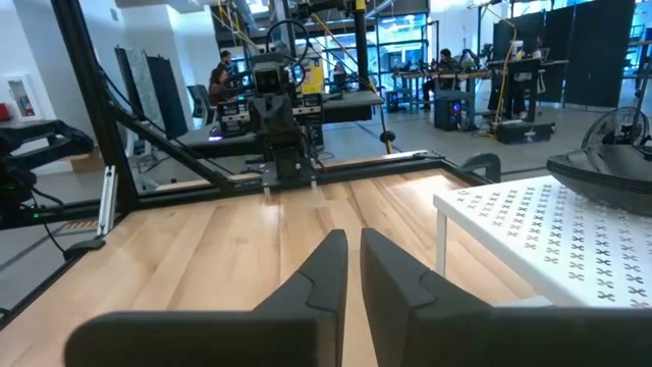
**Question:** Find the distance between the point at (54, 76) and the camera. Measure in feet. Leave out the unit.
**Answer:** 14.7

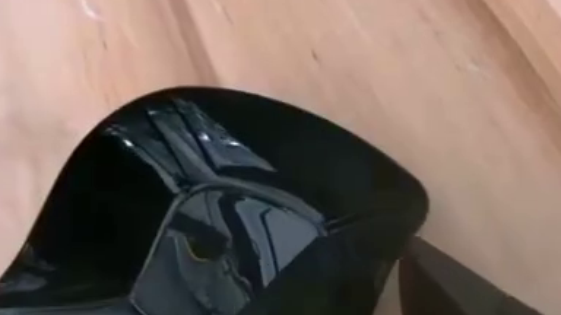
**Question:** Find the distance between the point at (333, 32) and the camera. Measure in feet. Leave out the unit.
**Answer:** 0.5

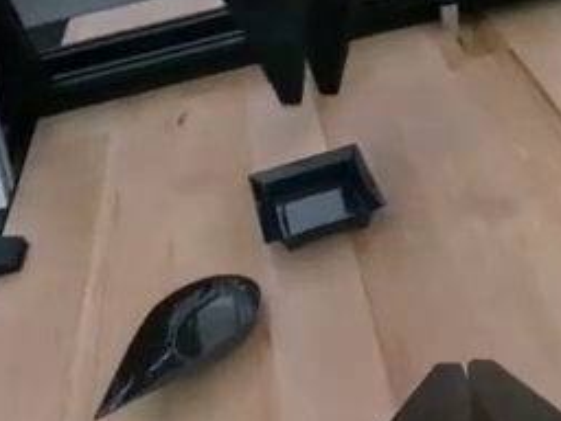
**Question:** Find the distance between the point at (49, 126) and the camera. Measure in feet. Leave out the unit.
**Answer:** 1.8

